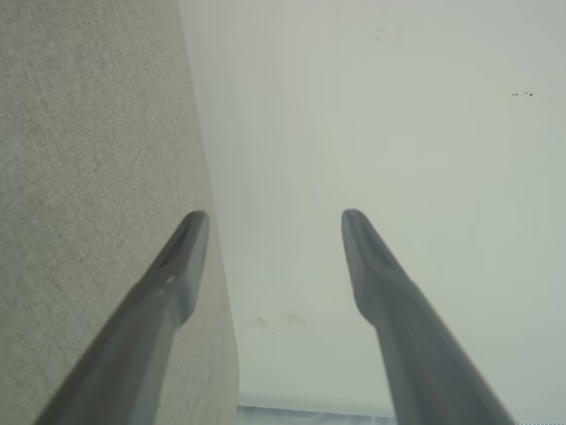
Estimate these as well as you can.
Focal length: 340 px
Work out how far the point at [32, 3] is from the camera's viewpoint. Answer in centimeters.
It's 14.1 centimeters away.
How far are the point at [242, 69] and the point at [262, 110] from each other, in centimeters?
It's about 7.8 centimeters.
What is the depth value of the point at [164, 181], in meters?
Somewhere near 0.270 meters.
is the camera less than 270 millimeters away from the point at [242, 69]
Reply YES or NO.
NO.
